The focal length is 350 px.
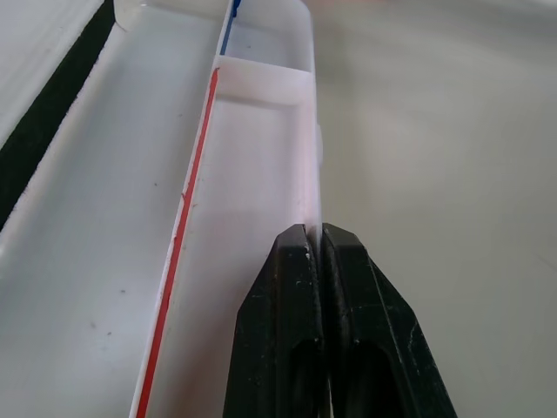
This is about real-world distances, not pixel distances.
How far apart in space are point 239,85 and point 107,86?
0.168 ft

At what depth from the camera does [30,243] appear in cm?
9.5

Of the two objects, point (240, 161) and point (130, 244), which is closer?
point (130, 244)

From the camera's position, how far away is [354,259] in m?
0.076

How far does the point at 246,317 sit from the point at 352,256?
0.028 metres

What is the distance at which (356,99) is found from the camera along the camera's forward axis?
0.146 m

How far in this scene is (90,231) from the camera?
3.94 inches

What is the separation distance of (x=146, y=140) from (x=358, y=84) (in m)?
0.093

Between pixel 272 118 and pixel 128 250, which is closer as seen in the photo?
pixel 128 250

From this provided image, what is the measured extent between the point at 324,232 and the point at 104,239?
0.063 metres

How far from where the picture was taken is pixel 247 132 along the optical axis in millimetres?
138

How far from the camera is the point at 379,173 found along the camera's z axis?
124 millimetres

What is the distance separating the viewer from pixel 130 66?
141 millimetres

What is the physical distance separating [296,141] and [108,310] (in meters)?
0.092

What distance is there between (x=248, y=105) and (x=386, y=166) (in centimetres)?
6.2

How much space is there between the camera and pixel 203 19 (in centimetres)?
16.2

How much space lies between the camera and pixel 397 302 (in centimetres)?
6.6

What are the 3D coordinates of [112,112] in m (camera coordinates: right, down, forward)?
(-0.060, -0.035, 0.125)

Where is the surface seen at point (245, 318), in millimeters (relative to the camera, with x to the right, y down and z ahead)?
(-6, 20, 64)

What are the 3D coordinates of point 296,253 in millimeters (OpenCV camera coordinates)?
(4, 10, 77)

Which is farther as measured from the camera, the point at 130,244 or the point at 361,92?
the point at 361,92
